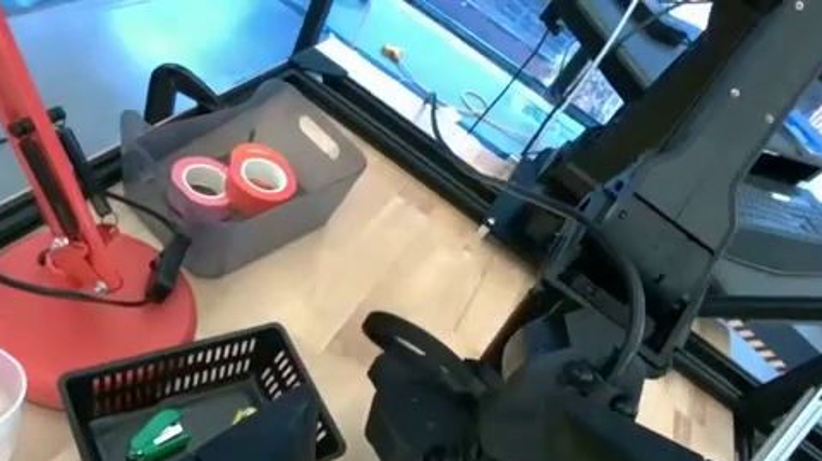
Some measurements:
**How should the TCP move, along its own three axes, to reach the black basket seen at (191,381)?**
Left: 5.8 inches / down: 5.1 inches / forward: 10.5 inches.

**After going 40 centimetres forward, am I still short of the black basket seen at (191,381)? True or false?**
False.

